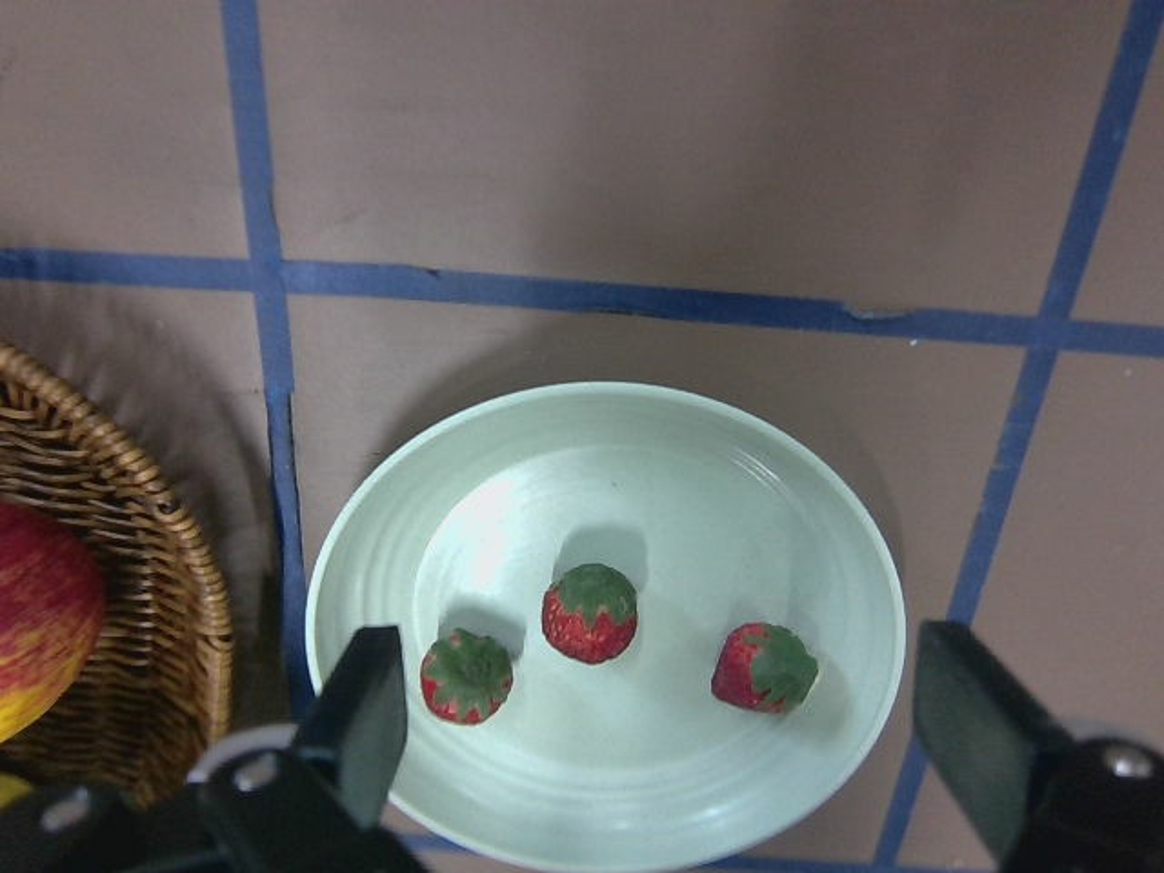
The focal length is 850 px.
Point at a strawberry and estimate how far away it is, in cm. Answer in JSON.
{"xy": [588, 608], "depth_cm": 26.6}
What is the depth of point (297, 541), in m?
0.295
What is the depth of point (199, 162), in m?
0.243
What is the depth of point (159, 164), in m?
0.243
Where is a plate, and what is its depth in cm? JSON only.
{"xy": [612, 764], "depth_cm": 32.2}
